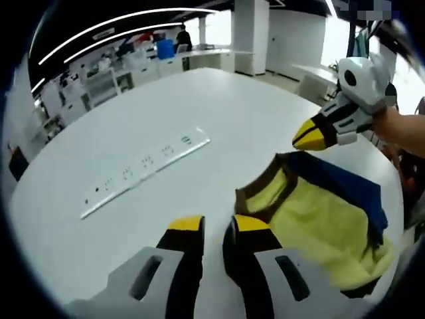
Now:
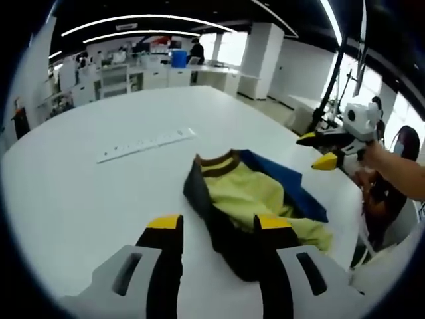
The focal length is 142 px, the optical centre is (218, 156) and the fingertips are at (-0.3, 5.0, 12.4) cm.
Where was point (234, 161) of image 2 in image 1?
[287, 176]
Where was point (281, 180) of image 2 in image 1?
[362, 202]
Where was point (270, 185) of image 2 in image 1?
[351, 214]
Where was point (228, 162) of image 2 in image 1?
[278, 181]
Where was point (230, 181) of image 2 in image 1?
[291, 217]
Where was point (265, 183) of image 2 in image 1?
[343, 210]
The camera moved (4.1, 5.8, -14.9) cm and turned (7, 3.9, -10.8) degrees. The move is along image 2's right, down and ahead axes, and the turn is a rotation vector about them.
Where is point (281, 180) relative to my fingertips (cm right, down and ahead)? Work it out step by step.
In image 1: (362, 202)
Lens distortion: too large to triangulate
Estimated depth ≈ 25.0 cm
Right of the camera ≈ 12.1 cm
Down from the camera ≈ 4.5 cm
From the fingertips = (right, down, depth) - fingertips = (12.1, 4.5, 25.0) - (-0.3, 5.0, 12.4) = (12.4, -0.5, 12.6) cm
Is that point where the fingertips would close? no
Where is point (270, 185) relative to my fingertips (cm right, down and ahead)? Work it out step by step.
In image 1: (351, 214)
Lens distortion: too large to triangulate
Estimated depth ≈ 24.2 cm
Right of the camera ≈ 9.6 cm
Down from the camera ≈ 5.3 cm
From the fingertips = (right, down, depth) - fingertips = (9.6, 5.3, 24.2) - (-0.3, 5.0, 12.4) = (9.9, 0.3, 11.8) cm
Is that point where the fingertips would close? no
